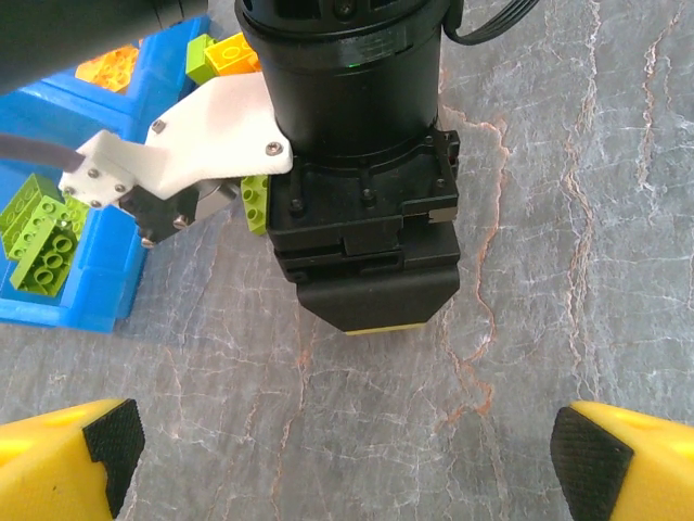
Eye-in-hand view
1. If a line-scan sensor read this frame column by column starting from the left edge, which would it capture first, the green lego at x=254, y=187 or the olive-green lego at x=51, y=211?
The olive-green lego.
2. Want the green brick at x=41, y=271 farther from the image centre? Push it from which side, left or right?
Right.
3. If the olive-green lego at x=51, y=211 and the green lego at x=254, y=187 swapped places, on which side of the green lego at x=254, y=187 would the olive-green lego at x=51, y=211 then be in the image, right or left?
Right.
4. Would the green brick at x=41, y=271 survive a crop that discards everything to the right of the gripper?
Yes.
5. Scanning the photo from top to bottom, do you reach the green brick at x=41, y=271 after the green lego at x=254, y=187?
Yes.
